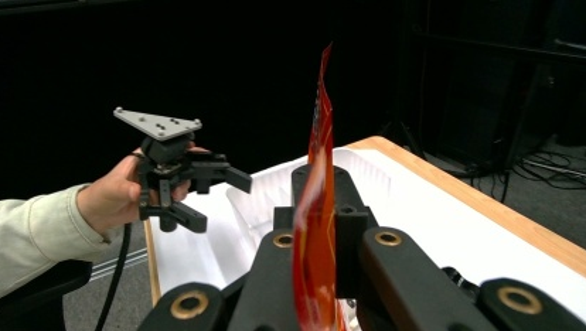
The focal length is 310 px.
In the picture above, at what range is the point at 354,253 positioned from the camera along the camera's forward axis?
0.08 m

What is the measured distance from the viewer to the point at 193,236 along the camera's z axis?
0.53m

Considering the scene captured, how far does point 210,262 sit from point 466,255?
381 mm

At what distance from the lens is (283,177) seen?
0.52 m

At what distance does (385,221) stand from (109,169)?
1.12 m

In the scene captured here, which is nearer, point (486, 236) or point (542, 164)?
point (486, 236)

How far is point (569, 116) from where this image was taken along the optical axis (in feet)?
5.85

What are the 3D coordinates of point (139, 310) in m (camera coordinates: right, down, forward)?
(-0.614, 0.580, 1.216)

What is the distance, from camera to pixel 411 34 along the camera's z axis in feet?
4.69

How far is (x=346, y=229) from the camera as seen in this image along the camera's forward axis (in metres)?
0.08

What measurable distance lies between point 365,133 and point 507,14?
2.745ft

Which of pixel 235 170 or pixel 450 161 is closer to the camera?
pixel 235 170

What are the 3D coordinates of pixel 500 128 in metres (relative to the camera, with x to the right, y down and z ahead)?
(1.044, -0.189, 1.545)

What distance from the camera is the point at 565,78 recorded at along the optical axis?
4.987ft

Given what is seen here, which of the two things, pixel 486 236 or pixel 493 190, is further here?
pixel 493 190

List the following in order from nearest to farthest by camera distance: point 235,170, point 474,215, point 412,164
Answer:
point 235,170, point 474,215, point 412,164

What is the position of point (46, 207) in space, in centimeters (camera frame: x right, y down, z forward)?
(-28.9, 4.9, 35.6)

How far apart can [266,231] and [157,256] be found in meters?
0.18

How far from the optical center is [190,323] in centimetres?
4.9

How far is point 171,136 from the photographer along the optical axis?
34.9 centimetres

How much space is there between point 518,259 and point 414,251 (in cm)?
48.0

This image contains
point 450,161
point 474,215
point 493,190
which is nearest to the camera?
point 474,215

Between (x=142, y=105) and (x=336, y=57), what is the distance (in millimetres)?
898
